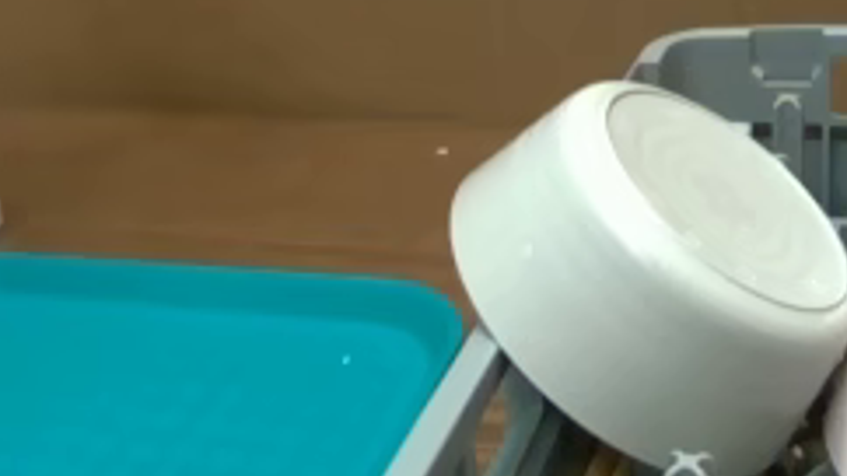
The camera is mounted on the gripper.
Query: Quick check: is the bowl seen at (652, 257) narrow enough for fingers that open to 7.7 cm?
Result: No
Query: Say right or left: which way should the bowl seen at (652, 257) move to be centred horizontally in this photo?
Result: Left
